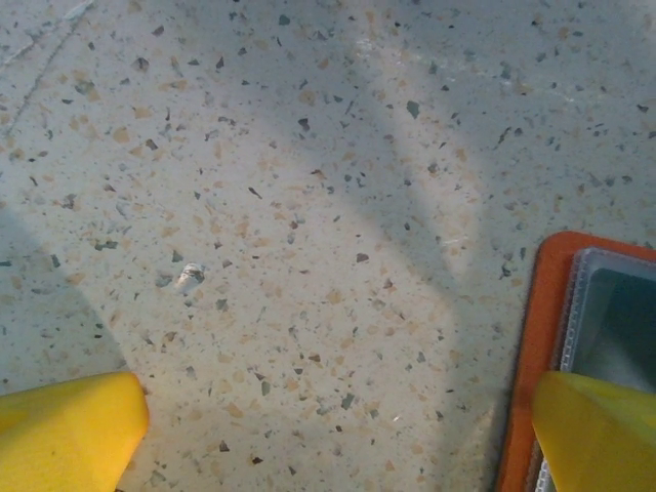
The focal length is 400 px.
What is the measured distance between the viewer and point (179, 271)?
0.094 metres

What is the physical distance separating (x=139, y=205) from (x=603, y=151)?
120mm

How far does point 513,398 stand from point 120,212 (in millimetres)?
107

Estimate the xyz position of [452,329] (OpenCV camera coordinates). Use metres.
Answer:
(0.031, 0.021, 0.100)

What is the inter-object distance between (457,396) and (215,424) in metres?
0.060

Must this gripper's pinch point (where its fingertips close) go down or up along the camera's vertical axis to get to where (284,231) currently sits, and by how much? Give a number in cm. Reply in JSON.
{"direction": "up", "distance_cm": 3.8}

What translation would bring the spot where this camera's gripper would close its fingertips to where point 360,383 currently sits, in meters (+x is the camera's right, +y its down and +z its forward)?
(0.007, 0.000, 0.004)

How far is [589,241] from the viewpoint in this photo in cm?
10.3

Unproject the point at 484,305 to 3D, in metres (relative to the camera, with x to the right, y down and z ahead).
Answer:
(0.040, 0.015, 0.101)

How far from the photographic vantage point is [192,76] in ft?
0.315

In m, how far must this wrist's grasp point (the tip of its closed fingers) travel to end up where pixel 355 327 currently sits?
0.016

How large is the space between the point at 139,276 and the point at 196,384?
0.095 feet

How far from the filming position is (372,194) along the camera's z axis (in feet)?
0.326

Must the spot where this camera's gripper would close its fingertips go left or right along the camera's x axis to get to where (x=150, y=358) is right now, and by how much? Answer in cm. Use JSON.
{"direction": "left", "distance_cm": 4.3}

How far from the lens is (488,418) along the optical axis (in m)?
0.100

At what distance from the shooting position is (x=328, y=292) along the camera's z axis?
0.098m

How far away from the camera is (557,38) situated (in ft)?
0.345

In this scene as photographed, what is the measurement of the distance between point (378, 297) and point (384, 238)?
15 millimetres

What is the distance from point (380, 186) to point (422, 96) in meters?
0.026

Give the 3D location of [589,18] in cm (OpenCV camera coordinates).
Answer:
(7.0, -6.1, 10.6)

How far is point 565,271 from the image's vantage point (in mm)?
102

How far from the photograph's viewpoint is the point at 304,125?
98 millimetres
